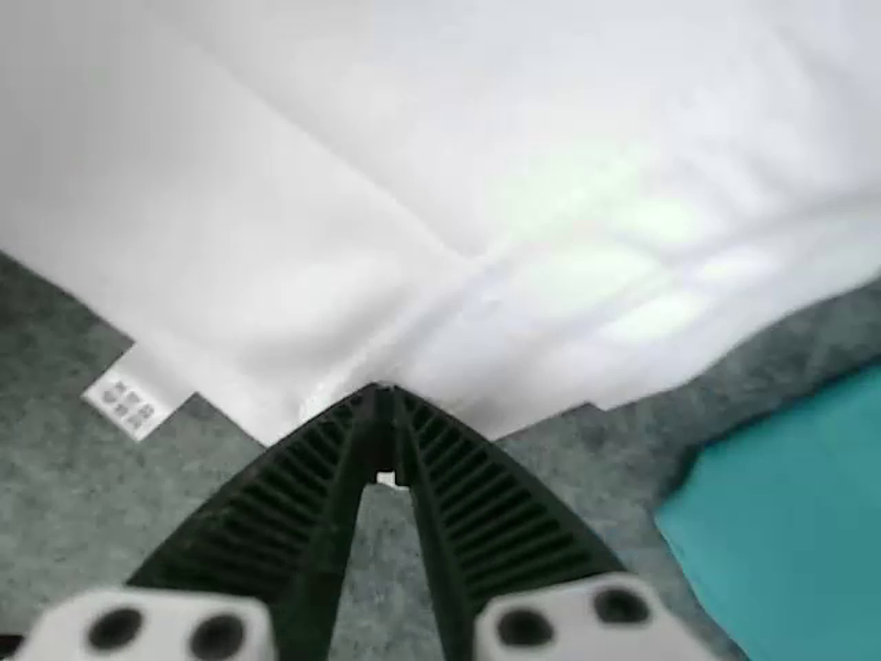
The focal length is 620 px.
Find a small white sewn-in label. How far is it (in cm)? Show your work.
Location: (125, 400)
Opposite edges: (111, 366), (164, 419)
Size in the image = √((164 − 111)² + (419 − 366)²) = 75 px
Physical size ≈ 1.8 cm
Distance from the camera = focal length × physical size ÷ size in the image = 620 × 1.8 ÷ 75 = 14.9 cm
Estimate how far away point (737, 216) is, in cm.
12.2
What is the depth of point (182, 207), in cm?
12.9
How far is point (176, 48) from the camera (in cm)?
11.4
